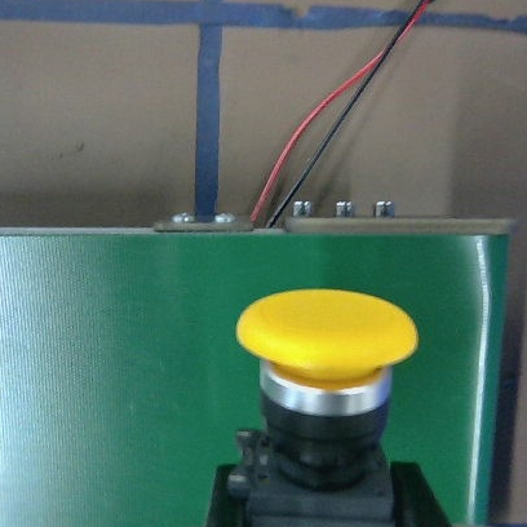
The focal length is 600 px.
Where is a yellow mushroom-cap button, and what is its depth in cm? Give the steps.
Location: (323, 335)
Edges: (237, 335), (416, 335)
Size in the image = 416 − 237 = 179 px
Physical size ≈ 4.4 cm
Depth = focal length × physical size / size in the image = 600 × 4.4 / 179 = 14.7 cm
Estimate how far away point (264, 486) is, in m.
0.14
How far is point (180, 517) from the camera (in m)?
0.22
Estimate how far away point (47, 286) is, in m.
0.20
